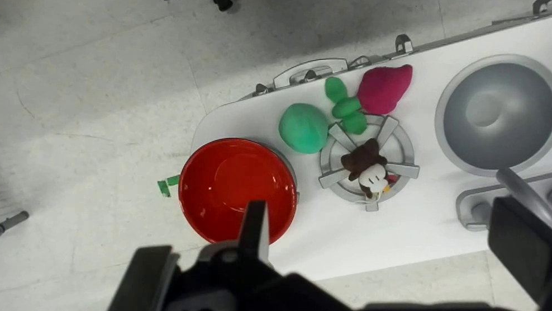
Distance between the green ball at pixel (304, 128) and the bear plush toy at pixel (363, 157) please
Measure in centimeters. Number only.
9.3
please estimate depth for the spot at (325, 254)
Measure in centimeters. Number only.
63.2
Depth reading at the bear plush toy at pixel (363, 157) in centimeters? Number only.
55.0
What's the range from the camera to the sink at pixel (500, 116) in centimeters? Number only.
54.7
